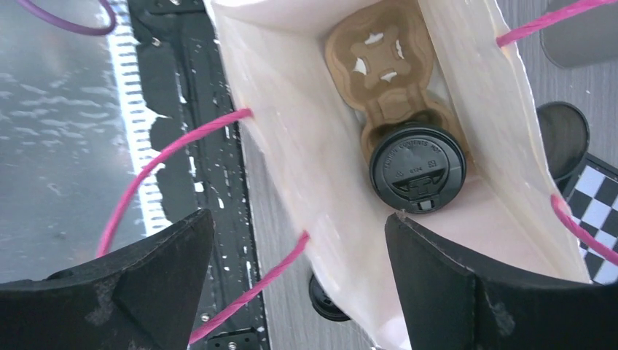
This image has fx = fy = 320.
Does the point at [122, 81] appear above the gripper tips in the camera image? yes
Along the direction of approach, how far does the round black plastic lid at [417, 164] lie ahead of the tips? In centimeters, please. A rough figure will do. 11 centimeters
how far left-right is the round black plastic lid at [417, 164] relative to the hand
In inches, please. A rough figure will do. right by 4 inches
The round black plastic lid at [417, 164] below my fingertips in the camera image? no
